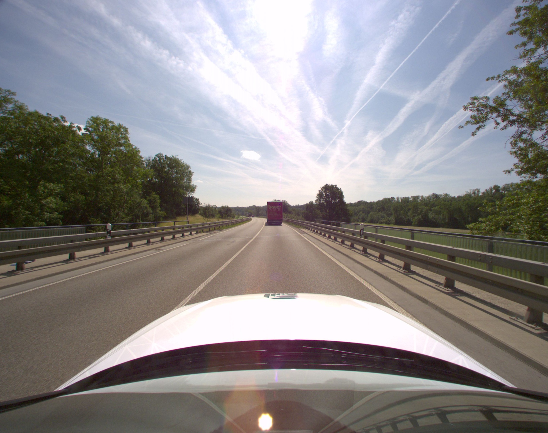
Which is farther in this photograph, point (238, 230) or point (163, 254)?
point (238, 230)

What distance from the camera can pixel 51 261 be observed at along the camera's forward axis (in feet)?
21.2

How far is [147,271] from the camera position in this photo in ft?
19.0

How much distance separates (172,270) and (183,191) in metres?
69.3

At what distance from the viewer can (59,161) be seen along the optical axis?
2590 cm

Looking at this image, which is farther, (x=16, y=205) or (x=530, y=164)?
(x=16, y=205)

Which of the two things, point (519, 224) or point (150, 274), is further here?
point (519, 224)

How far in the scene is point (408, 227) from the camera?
280 inches

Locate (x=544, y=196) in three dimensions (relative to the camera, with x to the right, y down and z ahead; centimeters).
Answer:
(1706, -116, 1314)

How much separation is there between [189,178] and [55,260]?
78.3 metres

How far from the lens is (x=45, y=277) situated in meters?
5.21

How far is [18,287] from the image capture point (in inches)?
179

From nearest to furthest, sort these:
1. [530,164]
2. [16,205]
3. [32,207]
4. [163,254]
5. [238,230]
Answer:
[163,254] → [530,164] → [238,230] → [32,207] → [16,205]

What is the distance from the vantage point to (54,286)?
458cm

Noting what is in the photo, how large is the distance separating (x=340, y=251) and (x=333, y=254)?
52cm

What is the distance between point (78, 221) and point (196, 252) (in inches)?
1410

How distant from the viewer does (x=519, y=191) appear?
16.0 m

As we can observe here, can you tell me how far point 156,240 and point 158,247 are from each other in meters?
2.09

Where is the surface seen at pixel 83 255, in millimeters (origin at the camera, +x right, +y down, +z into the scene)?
(-7133, 1443, 7530)

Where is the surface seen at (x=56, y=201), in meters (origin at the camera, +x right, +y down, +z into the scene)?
(-32.31, -1.98, 29.98)

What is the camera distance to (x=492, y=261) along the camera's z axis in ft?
10.5

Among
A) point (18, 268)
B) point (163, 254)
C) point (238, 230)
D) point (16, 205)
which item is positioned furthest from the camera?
point (16, 205)

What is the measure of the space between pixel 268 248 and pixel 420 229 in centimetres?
596
